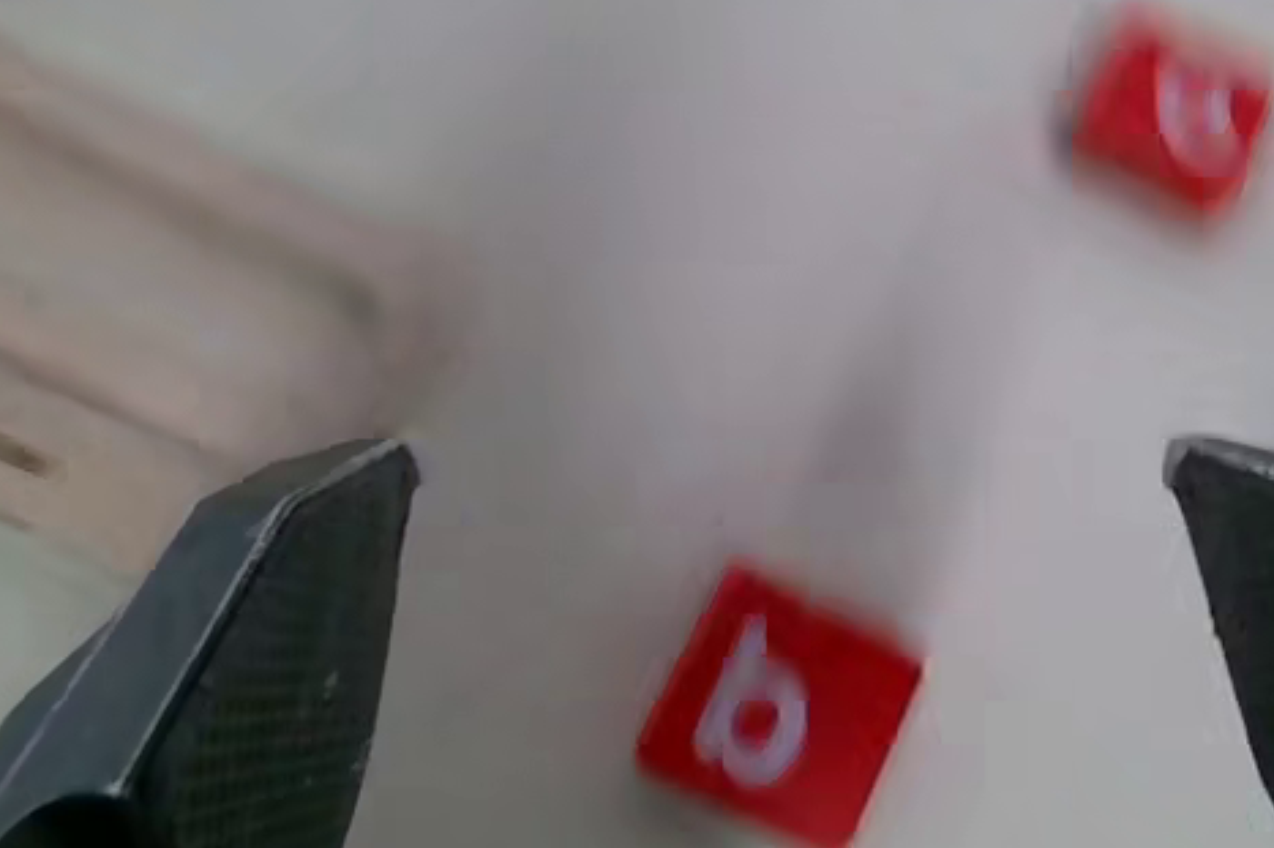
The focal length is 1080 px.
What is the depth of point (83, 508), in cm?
14.7
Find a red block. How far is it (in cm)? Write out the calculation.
Location: (773, 721)
Edges: (679, 661), (882, 762)
Size in pixels = sqrt((882 - 679)**2 + (762 - 661)**2) = 227 px
Physical size ~ 3.0 cm
Distance = focal length * physical size / size in pixels = 1080 * 3.0 / 227 = 14.3 cm
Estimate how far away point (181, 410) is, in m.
0.153
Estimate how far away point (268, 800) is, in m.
0.068
